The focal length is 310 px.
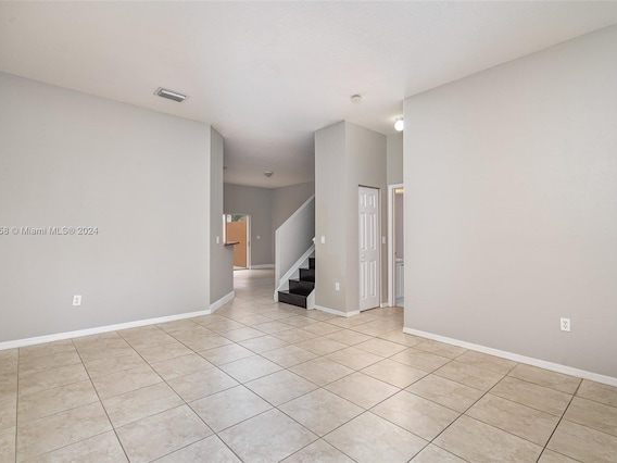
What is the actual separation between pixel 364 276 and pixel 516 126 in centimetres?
299

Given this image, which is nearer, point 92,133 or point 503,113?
point 503,113

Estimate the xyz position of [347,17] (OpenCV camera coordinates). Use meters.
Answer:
(0.32, -1.78, 2.54)

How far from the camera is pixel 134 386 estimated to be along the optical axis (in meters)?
2.57

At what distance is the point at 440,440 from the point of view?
189 cm

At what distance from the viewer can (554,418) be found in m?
2.13

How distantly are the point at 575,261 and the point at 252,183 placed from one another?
928 centimetres

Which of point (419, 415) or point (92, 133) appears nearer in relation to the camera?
point (419, 415)

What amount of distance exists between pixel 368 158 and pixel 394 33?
2585 millimetres

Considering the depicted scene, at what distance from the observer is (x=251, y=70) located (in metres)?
3.33

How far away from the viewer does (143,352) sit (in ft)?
10.9

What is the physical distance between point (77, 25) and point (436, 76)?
11.7 feet

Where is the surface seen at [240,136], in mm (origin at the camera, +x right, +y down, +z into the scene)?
(-1273, -1776, 5689)

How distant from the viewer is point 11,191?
343 cm

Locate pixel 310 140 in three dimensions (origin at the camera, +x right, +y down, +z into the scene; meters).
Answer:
(0.03, -1.78, 5.97)

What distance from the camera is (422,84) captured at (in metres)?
3.67

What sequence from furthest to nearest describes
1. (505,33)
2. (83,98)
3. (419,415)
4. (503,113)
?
(83,98), (503,113), (505,33), (419,415)

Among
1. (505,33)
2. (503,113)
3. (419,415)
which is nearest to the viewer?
(419,415)

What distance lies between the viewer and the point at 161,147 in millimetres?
4498

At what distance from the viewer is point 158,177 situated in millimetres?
4459

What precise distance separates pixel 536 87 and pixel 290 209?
338 inches

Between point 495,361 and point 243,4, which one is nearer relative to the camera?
point 243,4

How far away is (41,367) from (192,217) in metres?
2.55
